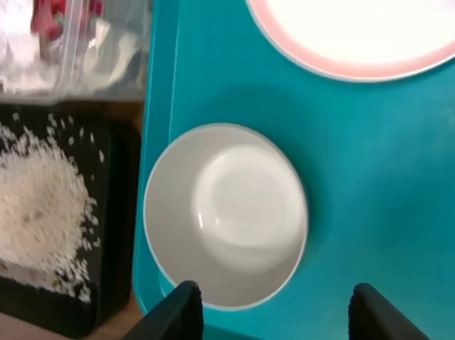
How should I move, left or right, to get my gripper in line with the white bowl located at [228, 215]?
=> left
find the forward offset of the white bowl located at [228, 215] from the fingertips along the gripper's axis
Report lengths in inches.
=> 7.5
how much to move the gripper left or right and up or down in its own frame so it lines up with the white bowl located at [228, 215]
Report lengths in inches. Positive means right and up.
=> [-1.4, -3.9]
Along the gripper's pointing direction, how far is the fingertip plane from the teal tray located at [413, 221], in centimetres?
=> 15.1
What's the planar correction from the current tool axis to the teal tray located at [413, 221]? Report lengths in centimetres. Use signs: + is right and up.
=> [+9.0, -7.7]
